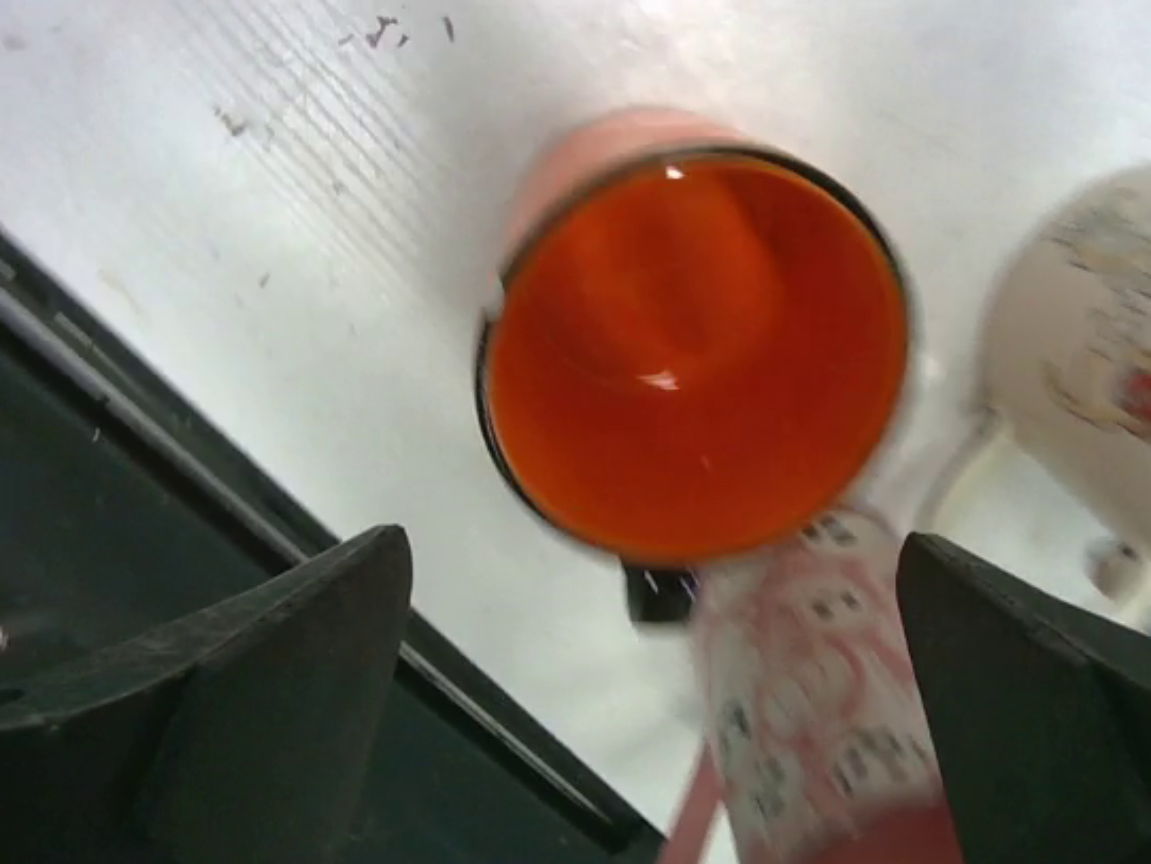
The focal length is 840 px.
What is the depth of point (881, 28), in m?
0.218
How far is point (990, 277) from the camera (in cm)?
25.7
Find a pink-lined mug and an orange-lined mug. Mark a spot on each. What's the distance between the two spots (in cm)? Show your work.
Pink-lined mug: at (818, 752), depth ≈ 20.1 cm
Orange-lined mug: at (696, 337), depth ≈ 24.5 cm
Gap across the image ≈ 10.9 cm
Depth gap = 24.5 - 20.1 = 4.4 cm
Straight-line distance = sqrt(gap across the image^2 + depth gap^2) = sqrt(10.9^2 + 4.4^2) = 11.8 cm
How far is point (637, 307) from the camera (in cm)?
24.0
